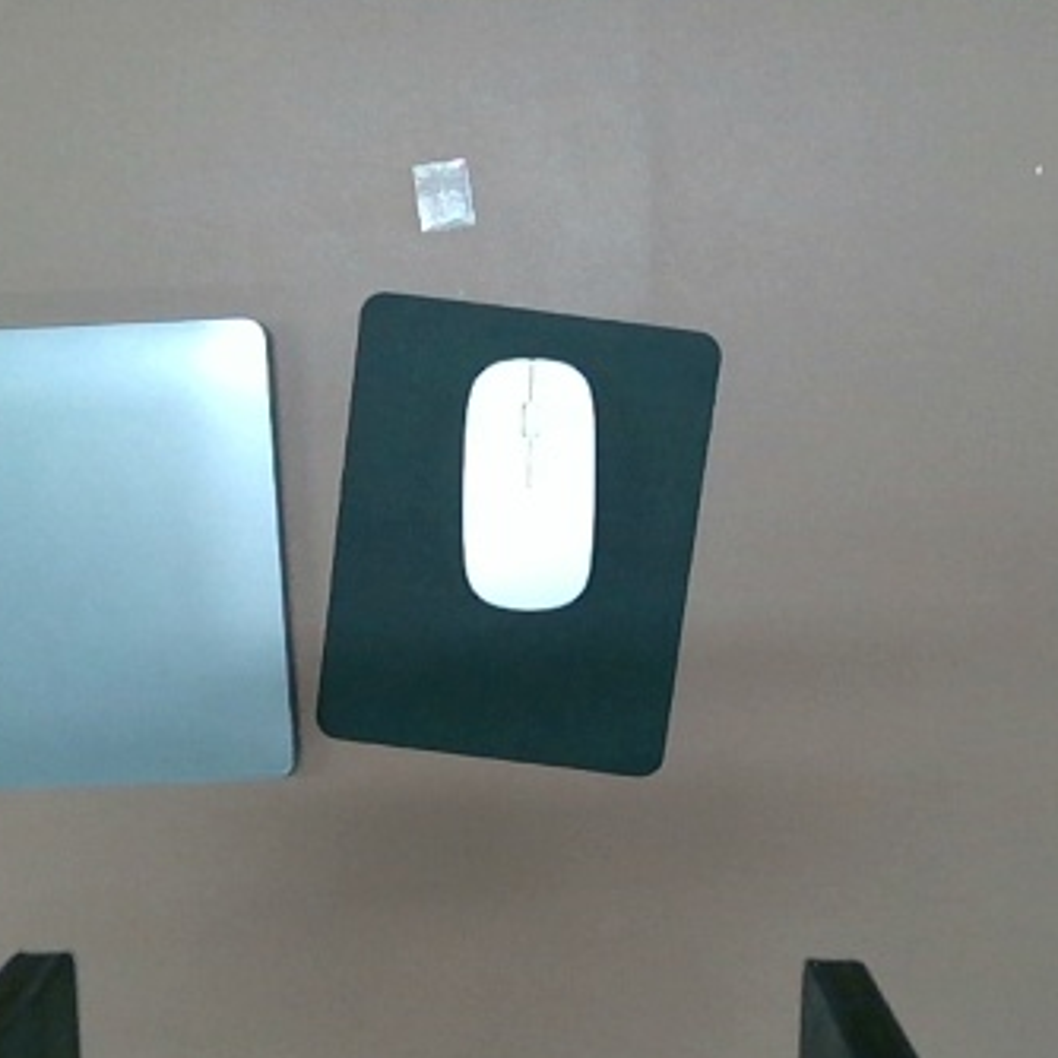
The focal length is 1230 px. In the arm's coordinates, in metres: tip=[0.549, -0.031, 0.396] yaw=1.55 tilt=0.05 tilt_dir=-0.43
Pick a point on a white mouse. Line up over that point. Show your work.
White mouse: at (527, 454)
Spot straight below the gripper: (515, 541)
Gap right in the picture ~ 0.006 m
Gap up in the picture ~ 0.039 m
Picture right, in the arm's axes = (cos(yaw), sin(yaw)) = (cos(1.55), sin(1.55)) = (0.021, 1.000)
Picture up, in the arm's axes = (-sin(yaw), cos(yaw)) = (-1.000, 0.021)
Move = gap right * picture right + gap up * picture up = 0.006 * (0.021, 1.000) + 0.039 * (-1.000, 0.021) = (-0.039, 0.007) m
Target = tip + move = (0.549, -0.031) + (-0.039, 0.007) = (0.510, -0.024) m
Distance to move = sqrt((-0.039)**2 + 0.007**2) = 0.040 m
Lined up to begin with (within 0.02 m)? 0.040 >= 0.02, so no
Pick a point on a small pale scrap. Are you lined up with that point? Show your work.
Small pale scrap: at (441, 185)
Spot straight below the gripper: (515, 541)
Gap right in the picture ~ -0.029 m
Gap up in the picture ~ 0.159 m
Picture right, in the arm's axes = (cos(yaw), sin(yaw)) = (cos(1.55), sin(1.55)) = (0.021, 1.000)
Picture up, in the arm's axes = (-sin(yaw), cos(yaw)) = (-1.000, 0.021)
Move = gap right * picture right + gap up * picture up = -0.029 * (0.021, 1.000) + 0.159 * (-1.000, 0.021) = (-0.160, -0.026) m
Target = tip + move = (0.549, -0.031) + (-0.160, -0.026) = (0.389, -0.057) m
Distance to move = sqrt((-0.160)**2 + (-0.026)**2) = 0.162 m
Lined up (within 0.02 m)? 0.162 >= 0.02, so no
